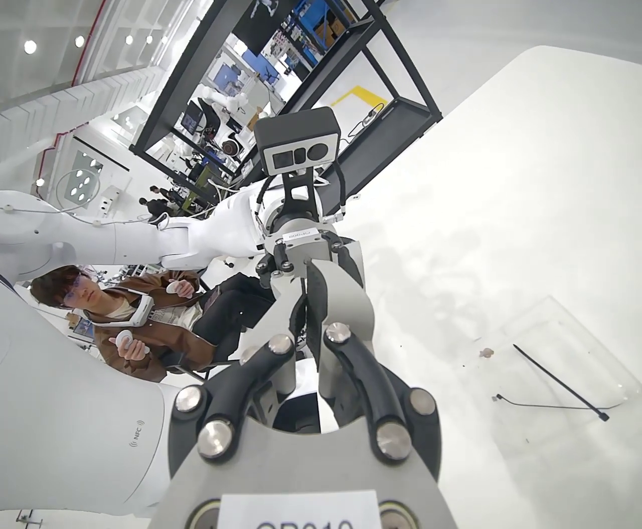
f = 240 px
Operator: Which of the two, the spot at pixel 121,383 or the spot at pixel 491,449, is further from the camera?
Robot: The spot at pixel 121,383
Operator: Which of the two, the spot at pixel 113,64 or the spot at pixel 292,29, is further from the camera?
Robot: The spot at pixel 113,64
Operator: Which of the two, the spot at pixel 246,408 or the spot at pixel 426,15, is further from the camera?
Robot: The spot at pixel 426,15
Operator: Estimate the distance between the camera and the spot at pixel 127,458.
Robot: 0.336 m
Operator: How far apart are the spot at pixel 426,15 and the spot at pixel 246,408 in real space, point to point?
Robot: 3.275 m
